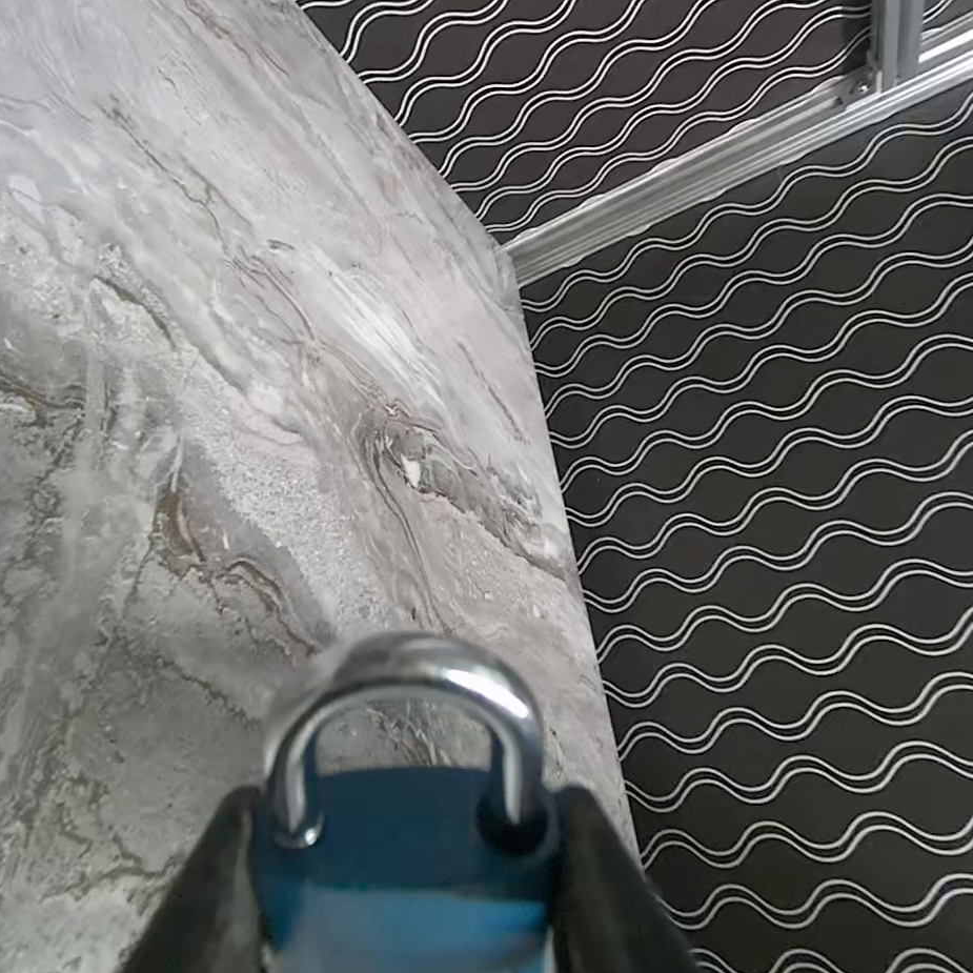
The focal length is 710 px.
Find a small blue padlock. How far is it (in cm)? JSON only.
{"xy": [403, 862], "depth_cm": 8.0}
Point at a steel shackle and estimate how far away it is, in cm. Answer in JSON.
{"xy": [396, 665], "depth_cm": 7.4}
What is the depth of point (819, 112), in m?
0.692
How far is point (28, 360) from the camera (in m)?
0.227
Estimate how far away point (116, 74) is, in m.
0.306
